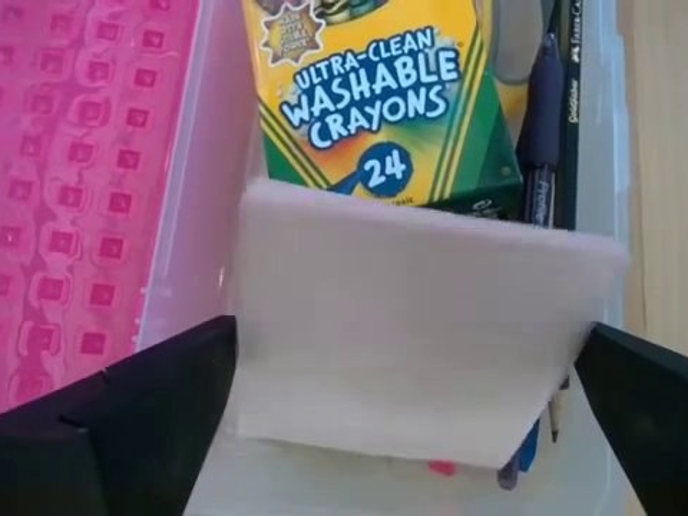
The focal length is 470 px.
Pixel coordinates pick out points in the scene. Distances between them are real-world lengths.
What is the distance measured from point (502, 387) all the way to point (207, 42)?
0.138 meters

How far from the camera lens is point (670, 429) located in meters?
0.075

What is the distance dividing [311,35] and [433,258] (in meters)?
0.092

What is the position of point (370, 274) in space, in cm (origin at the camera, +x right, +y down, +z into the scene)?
(0.6, 0.3, 9.7)

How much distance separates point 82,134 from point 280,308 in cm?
12.5

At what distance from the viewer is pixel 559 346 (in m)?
0.101

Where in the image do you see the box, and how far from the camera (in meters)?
(596, 171), 0.142 meters

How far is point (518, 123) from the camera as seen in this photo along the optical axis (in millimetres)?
153

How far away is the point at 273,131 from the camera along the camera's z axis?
146 millimetres

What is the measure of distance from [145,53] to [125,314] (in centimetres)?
10.2

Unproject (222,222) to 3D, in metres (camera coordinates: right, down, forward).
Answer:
(-0.042, -0.012, 0.163)

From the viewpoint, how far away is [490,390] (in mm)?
109

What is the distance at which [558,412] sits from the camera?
14.7cm

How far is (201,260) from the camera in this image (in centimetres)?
15.3

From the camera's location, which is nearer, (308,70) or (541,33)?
(308,70)

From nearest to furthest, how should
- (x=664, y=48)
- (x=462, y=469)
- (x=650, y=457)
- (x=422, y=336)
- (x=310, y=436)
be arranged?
(x=650, y=457)
(x=422, y=336)
(x=310, y=436)
(x=462, y=469)
(x=664, y=48)

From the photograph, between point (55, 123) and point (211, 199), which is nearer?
point (211, 199)

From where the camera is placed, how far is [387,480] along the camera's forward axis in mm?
149
